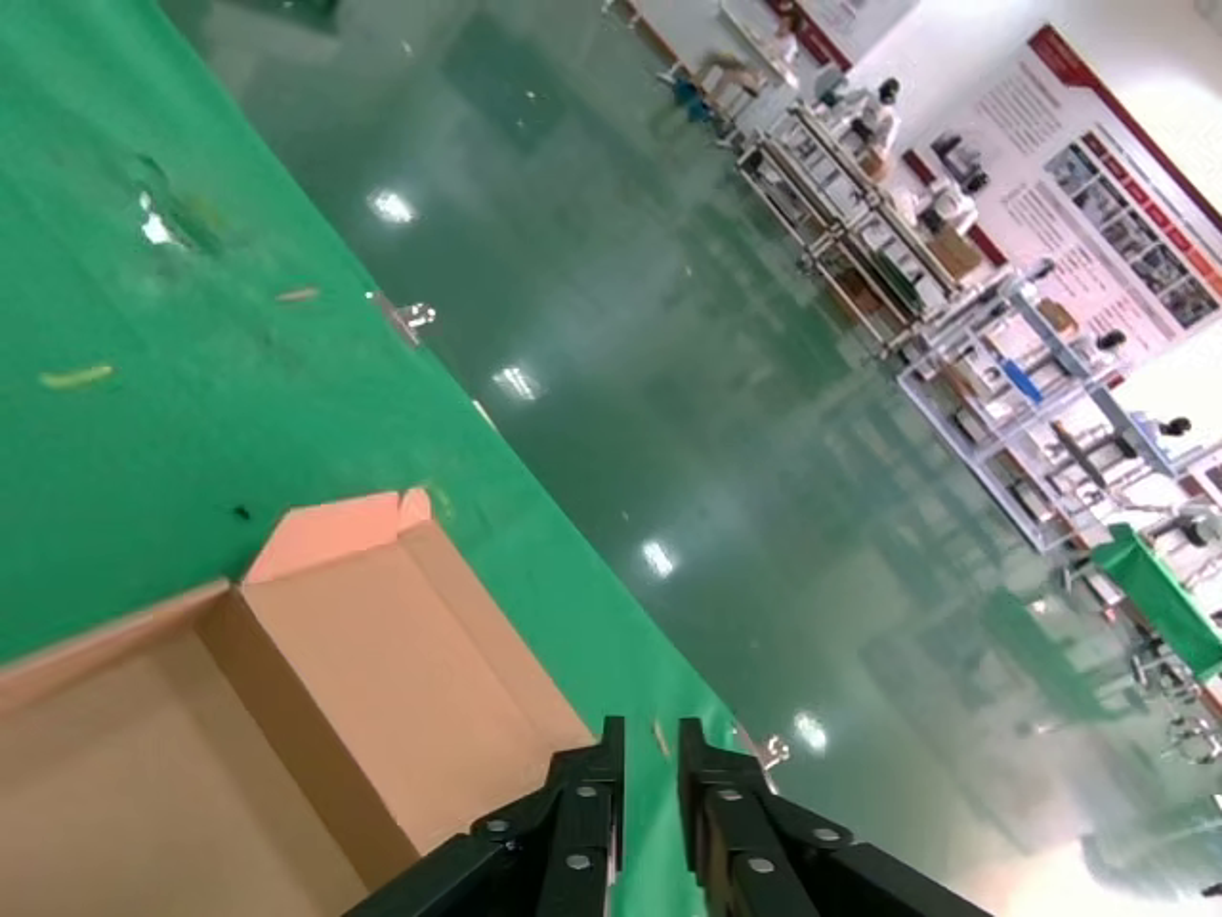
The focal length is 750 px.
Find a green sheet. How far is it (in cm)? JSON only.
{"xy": [1127, 558], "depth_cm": 566.0}
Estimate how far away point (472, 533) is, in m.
0.683
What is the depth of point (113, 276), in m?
0.570
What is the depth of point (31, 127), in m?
0.598
